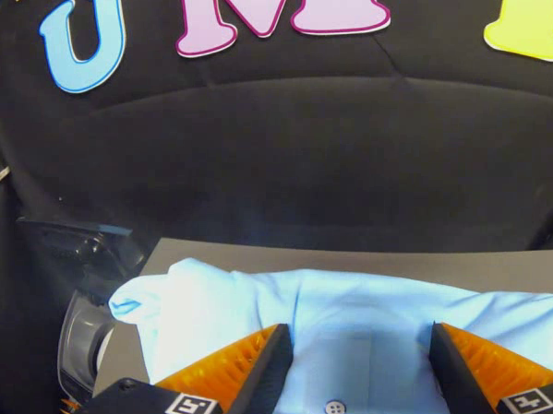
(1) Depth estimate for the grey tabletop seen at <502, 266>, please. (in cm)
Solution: 19.2 cm
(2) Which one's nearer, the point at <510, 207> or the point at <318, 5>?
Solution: The point at <318, 5>
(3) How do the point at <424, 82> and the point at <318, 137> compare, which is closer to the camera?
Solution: The point at <424, 82>
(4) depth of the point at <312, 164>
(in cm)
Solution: 55.5 cm
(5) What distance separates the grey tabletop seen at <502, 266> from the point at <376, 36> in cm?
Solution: 38.5 cm
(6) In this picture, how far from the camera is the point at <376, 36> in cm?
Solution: 35.5 cm
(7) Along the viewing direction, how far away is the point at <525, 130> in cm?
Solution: 37.9 cm
